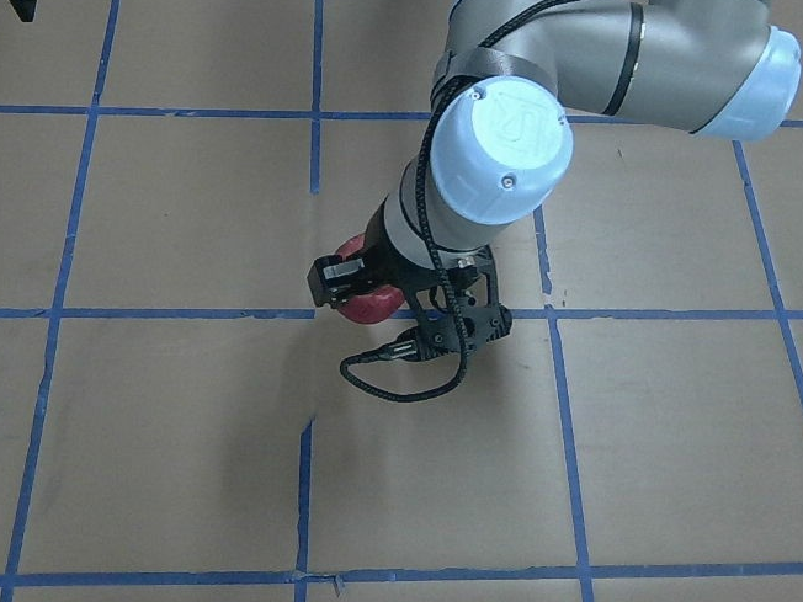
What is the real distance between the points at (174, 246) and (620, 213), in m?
0.474
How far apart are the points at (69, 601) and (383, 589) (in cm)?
26.2
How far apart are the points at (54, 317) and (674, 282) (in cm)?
62.6
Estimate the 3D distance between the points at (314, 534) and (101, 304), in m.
0.304
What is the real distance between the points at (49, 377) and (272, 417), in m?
0.214
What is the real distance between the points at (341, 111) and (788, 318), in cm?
51.9
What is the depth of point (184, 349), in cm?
83.1
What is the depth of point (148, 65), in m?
0.993
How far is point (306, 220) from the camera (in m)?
0.903
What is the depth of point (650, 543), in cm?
76.4
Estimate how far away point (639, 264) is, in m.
0.899
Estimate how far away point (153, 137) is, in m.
0.947
